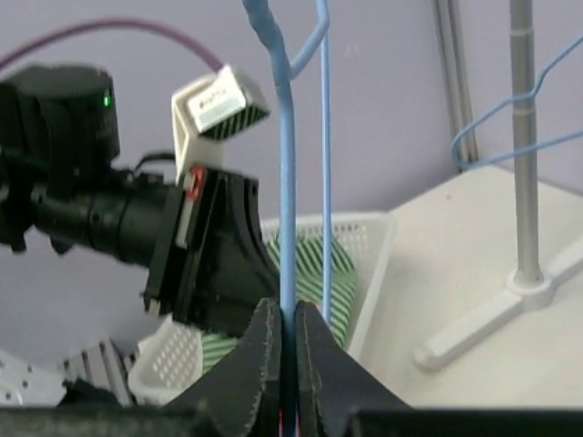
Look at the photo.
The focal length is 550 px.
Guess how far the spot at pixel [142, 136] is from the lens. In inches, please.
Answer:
About 31.2 in.
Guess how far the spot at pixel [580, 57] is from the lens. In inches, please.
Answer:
About 29.6 in.
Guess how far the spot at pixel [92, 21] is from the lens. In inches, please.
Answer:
About 28.1 in.
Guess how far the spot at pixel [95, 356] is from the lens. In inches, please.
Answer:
About 33.3 in.
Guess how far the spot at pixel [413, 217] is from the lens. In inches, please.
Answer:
About 36.9 in.
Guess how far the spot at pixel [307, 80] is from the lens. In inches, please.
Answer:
About 34.4 in.
